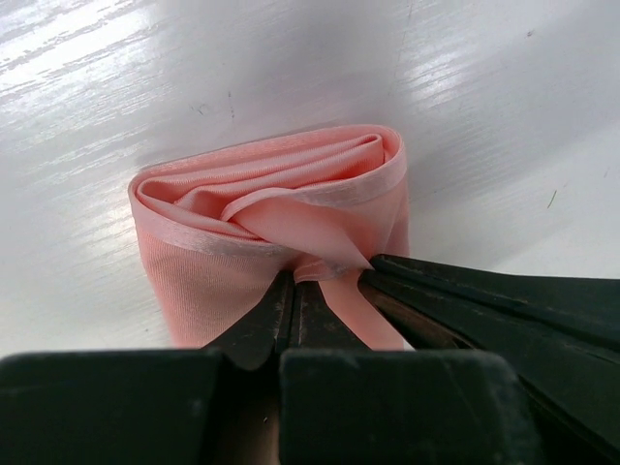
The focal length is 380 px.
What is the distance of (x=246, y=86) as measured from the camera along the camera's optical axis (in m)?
0.11

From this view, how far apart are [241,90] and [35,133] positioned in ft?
0.19

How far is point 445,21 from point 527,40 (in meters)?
0.03

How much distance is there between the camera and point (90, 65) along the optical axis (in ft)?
0.32

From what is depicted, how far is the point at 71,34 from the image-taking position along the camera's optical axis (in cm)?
9.4

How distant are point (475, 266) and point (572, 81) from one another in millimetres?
84

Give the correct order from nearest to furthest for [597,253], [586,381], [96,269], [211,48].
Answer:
1. [586,381]
2. [211,48]
3. [96,269]
4. [597,253]

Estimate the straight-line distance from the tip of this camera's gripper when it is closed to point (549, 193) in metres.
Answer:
0.12

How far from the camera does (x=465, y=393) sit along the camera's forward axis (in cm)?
3.1

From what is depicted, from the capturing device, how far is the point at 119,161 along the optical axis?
0.11 metres

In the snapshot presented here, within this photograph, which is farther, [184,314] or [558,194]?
[558,194]

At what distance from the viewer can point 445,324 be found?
88 mm

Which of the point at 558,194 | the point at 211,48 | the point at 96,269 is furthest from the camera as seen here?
the point at 558,194

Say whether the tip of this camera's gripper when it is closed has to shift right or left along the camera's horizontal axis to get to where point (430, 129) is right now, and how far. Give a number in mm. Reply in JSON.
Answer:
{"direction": "right", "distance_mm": 47}

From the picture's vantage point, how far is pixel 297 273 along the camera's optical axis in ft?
0.43

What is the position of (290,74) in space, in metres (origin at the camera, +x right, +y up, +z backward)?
(-0.007, 0.048, -0.111)

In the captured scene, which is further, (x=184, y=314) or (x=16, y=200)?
(x=184, y=314)

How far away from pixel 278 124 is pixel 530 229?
0.423 feet

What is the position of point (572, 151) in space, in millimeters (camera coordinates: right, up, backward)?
(107, 36, -155)

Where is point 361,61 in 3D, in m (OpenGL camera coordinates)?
(0.015, 0.054, -0.114)

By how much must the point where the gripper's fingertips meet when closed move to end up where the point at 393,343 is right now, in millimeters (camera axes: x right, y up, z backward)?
(39, -27, -5)

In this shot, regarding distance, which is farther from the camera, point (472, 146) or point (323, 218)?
point (472, 146)

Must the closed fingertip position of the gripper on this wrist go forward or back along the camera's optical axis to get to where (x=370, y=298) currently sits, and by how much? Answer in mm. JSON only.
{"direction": "back", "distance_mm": 33}

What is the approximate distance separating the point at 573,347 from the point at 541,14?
0.11m

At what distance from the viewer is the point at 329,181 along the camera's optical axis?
120 mm

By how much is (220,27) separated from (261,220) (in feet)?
0.18

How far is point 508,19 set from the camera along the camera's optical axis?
11.9cm
